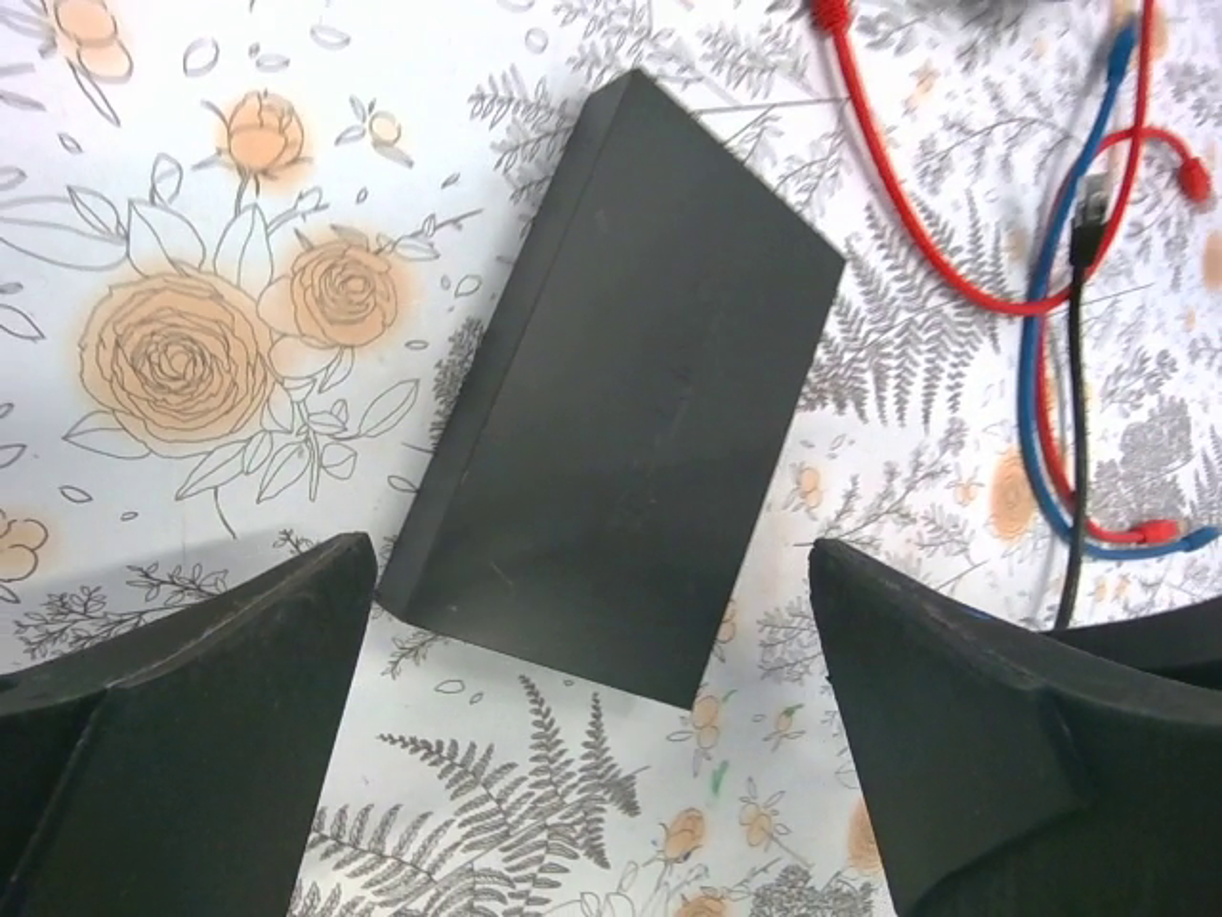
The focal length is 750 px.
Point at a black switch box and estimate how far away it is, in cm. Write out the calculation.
Pixel: (579, 526)
Edge pixels: (529, 660), (731, 155)
Apparent size = √((731 - 529)² + (660 - 155)²) = 544 px
True size ≈ 15.6 cm
Distance from the camera = focal length × true size / apparent size = 750 × 15.6 / 544 = 21.5 cm
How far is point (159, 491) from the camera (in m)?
0.168
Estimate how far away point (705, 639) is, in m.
0.230
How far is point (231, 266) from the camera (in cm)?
17.3
